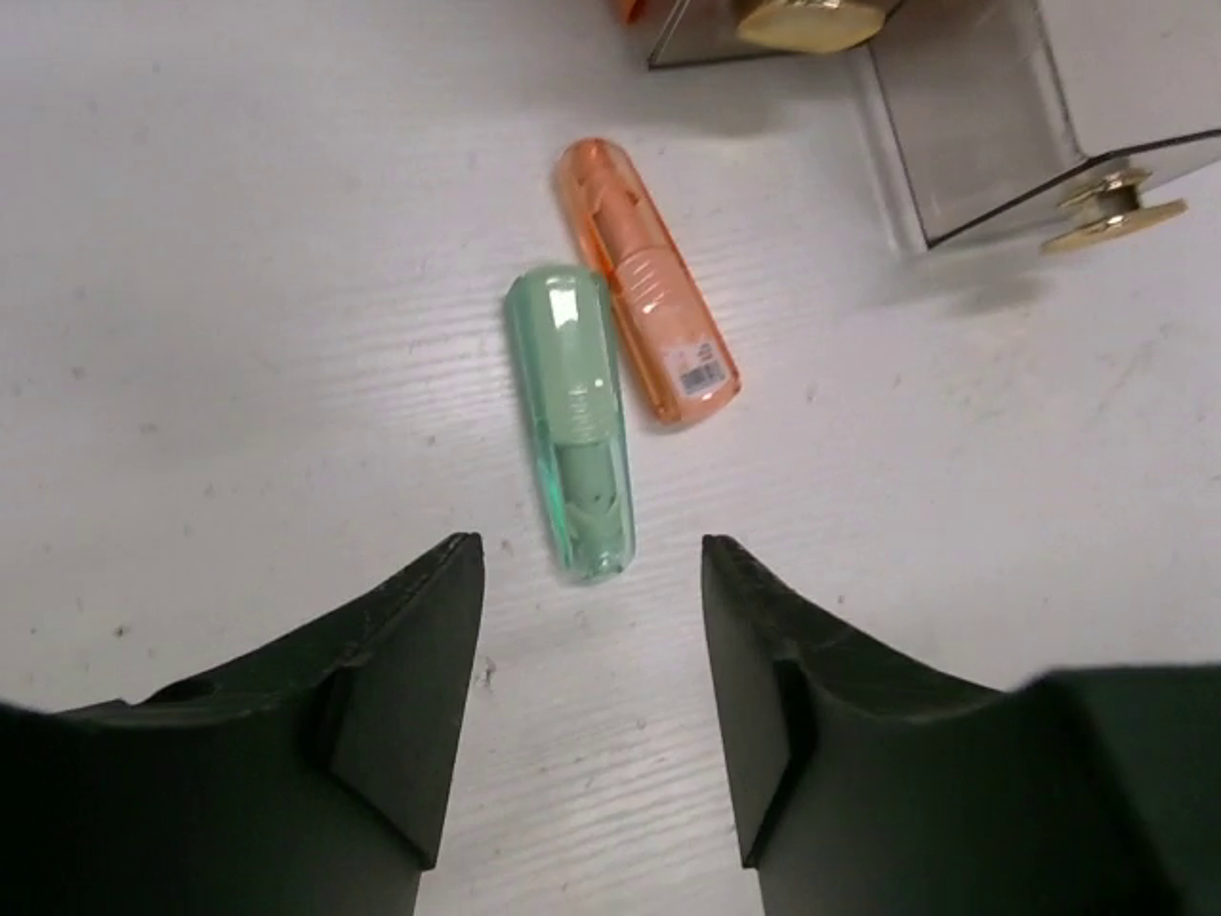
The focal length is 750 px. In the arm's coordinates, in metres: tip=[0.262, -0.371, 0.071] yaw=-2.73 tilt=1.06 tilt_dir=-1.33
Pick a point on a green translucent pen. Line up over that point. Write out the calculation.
Green translucent pen: at (558, 306)
Where the gripper would land: (533, 557)
Error right in the image: about 0.003 m
Error up in the image: about 0.066 m
Image right, in the arm's axes = (cos(yaw), sin(yaw)) = (cos(-2.73), sin(-2.73)) = (-0.916, -0.400)
Image up, in the arm's axes = (-sin(yaw), cos(yaw)) = (0.400, -0.916)
Move = error right * image right + error up * image up = 0.003 * (-0.916, -0.400) + 0.066 * (0.400, -0.916) = (0.024, -0.062) m
Goal = tip + move = (0.262, -0.371) + (0.024, -0.062) = (0.286, -0.433) m
Length of the move = sqrt(0.024^2 + (-0.062)^2) = 0.066 m
Lined up to begin with (within 0.02 m)? 0.066 >= 0.02, so no
